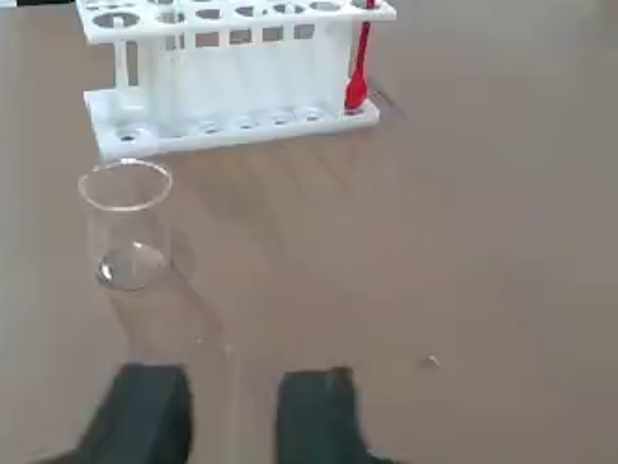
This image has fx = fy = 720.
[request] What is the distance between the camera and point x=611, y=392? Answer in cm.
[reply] Depth: 37.3 cm.
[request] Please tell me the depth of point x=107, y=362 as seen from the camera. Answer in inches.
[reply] 14.2 in.
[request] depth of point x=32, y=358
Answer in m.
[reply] Point x=32, y=358 sits about 0.359 m away.
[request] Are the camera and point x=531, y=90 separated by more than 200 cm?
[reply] no
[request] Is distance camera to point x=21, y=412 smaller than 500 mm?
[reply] yes
